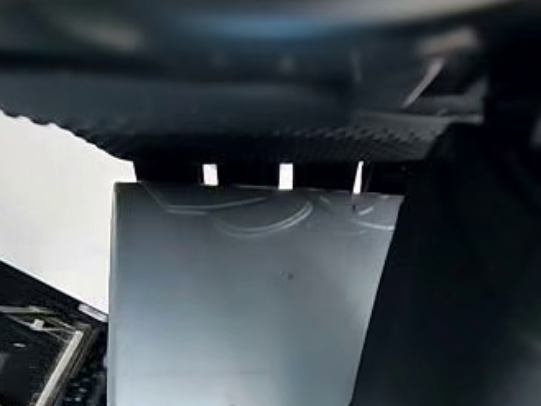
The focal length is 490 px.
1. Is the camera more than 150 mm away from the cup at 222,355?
Nope.
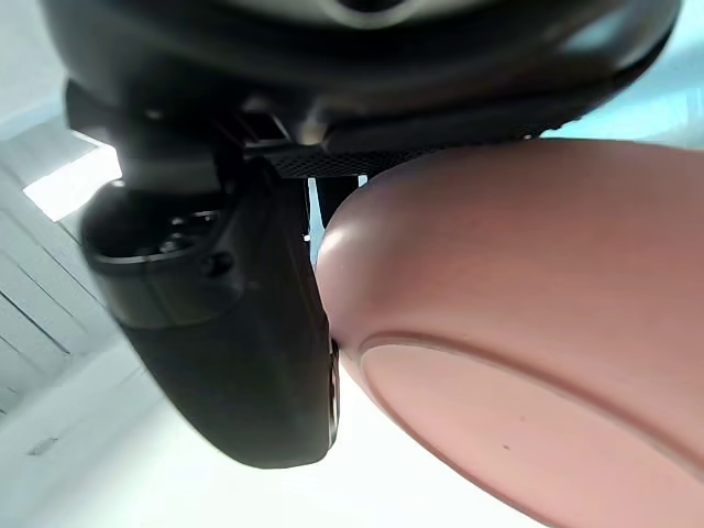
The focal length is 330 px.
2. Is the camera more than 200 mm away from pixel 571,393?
Nope.
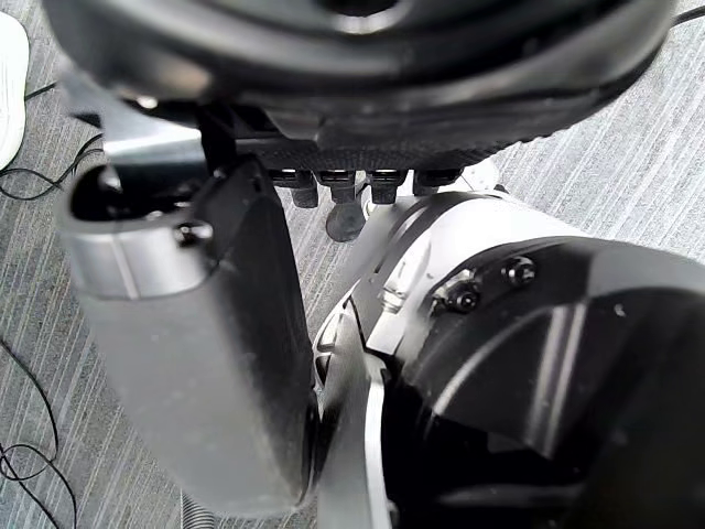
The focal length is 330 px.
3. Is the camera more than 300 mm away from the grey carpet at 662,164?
Yep.
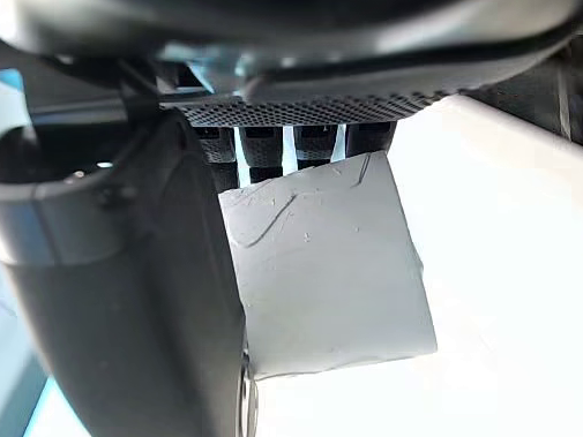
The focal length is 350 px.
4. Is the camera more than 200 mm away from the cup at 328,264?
Nope.
